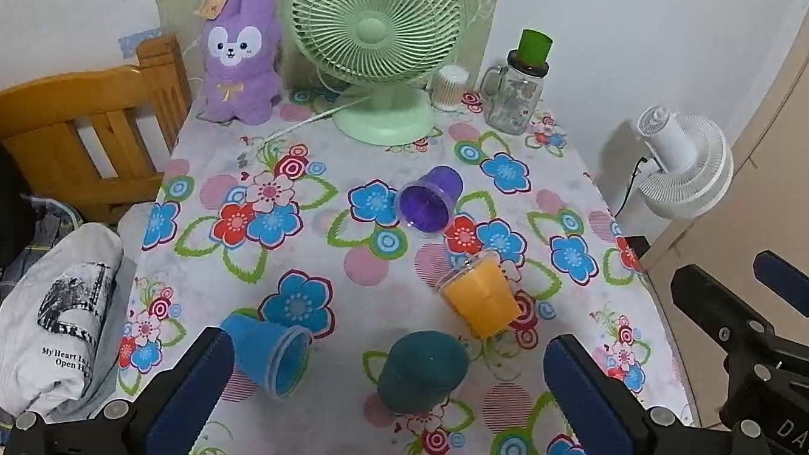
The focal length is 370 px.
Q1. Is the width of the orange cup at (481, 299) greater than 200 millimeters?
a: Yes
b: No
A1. b

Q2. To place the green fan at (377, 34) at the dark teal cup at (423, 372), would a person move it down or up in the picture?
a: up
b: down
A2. b

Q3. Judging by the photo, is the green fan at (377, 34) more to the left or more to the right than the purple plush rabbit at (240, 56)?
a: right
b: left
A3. a

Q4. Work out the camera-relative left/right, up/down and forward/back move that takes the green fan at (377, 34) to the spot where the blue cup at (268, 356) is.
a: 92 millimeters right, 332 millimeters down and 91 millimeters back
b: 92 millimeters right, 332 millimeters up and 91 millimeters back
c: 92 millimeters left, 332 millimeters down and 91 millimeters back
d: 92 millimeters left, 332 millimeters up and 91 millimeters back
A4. c

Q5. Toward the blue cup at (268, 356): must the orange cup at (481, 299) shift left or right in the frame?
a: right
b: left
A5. b

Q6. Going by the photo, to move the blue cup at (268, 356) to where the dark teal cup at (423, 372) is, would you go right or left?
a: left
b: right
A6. b

